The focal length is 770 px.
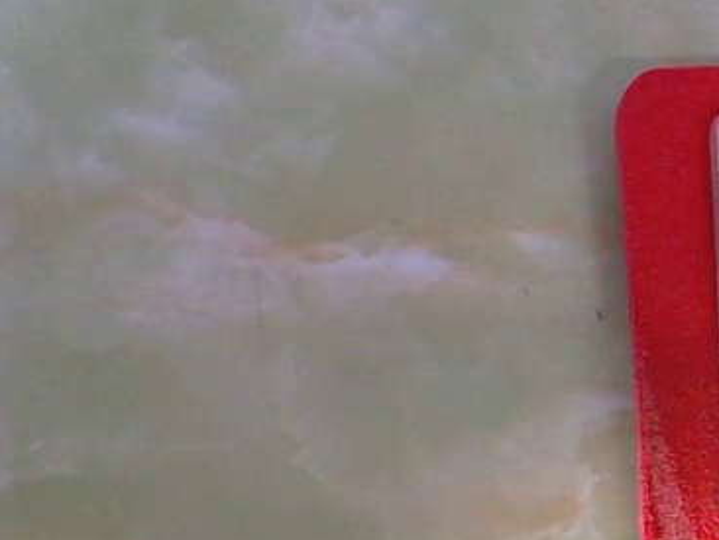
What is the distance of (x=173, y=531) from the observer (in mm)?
95

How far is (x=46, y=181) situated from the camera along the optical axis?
3.97 inches

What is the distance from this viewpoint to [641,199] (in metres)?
0.099

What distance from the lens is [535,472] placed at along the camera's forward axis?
0.096m

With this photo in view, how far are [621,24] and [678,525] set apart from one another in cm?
6.6

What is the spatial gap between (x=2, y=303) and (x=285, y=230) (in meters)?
0.036

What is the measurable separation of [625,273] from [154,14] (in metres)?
0.070

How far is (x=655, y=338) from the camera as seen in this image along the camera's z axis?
0.097 meters

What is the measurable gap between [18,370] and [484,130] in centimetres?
6.6

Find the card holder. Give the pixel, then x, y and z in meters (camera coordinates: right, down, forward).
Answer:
[672, 448], at (0.040, 0.023, 0.096)

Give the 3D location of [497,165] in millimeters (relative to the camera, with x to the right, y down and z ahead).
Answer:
(18, -13, 101)

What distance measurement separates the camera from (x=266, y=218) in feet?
0.328

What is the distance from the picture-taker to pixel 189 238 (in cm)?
10.0

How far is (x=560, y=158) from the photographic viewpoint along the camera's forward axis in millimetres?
101

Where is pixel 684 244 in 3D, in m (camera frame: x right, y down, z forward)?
(0.042, -0.003, 0.099)
